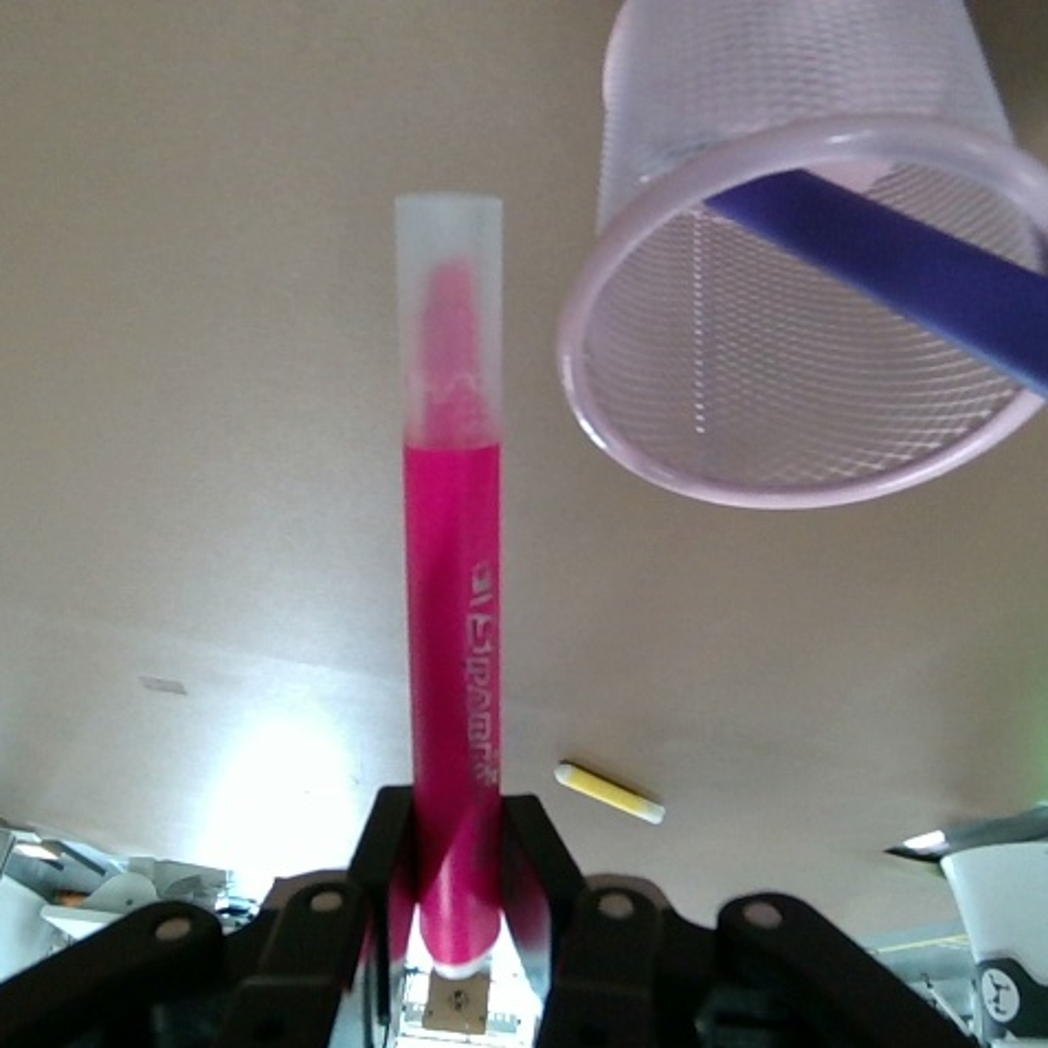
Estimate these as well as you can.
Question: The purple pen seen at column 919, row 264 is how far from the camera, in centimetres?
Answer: about 13.1 cm

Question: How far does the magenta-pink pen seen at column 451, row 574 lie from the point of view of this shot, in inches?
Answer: about 5.0 in

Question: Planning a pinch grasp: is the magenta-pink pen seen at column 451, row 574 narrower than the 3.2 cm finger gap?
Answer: yes

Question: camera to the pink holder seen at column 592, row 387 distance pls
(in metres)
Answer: about 0.161 m

